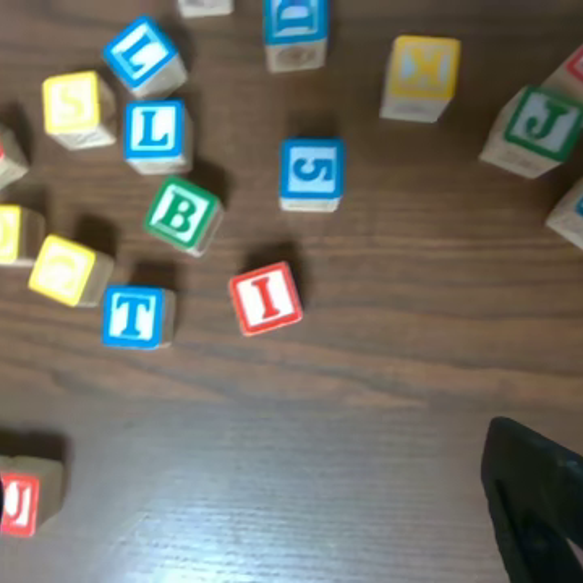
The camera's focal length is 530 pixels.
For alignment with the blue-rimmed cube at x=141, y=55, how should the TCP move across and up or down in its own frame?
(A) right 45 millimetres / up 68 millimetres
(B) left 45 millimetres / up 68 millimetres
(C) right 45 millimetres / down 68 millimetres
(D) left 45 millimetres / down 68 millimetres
B
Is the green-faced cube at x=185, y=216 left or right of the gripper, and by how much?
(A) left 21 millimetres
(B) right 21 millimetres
A
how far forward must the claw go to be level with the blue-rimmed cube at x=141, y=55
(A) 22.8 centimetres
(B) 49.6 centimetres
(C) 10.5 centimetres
A
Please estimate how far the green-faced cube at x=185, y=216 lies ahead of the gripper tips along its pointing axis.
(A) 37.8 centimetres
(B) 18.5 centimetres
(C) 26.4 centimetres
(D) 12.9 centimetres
B
